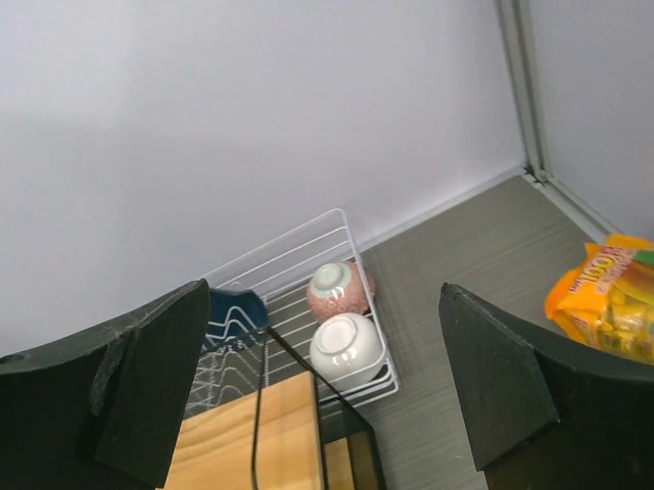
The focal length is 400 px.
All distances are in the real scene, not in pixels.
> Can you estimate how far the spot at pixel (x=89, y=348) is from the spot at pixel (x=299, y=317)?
0.613 meters
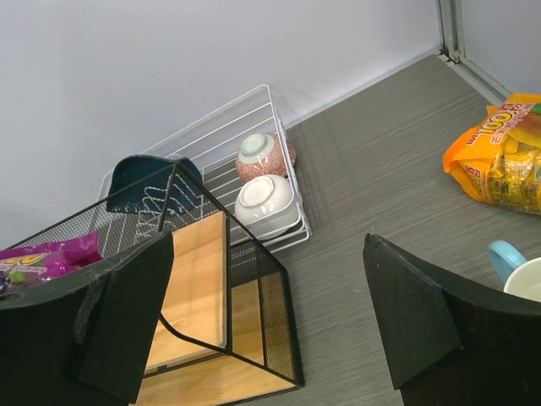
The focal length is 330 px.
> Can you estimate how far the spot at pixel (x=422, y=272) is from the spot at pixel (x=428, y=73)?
0.604 meters
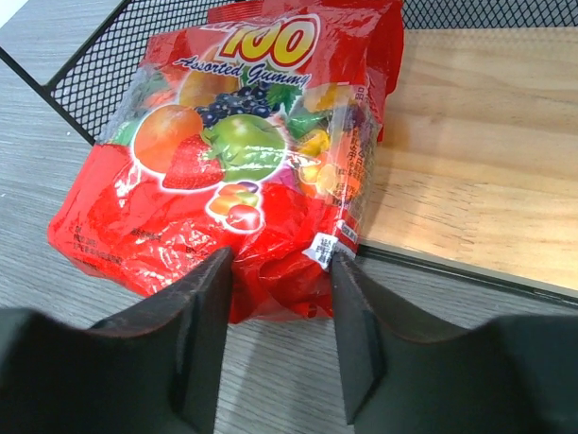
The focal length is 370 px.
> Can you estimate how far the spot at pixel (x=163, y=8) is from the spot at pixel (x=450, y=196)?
0.188 meters
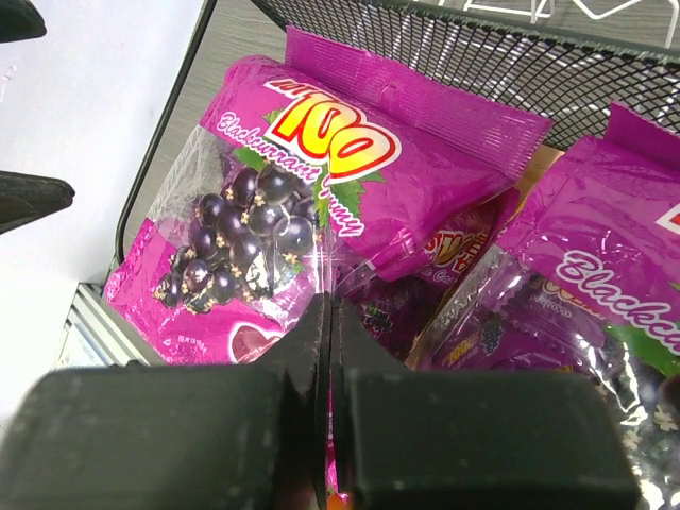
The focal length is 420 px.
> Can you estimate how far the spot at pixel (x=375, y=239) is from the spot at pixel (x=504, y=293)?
0.040 meters
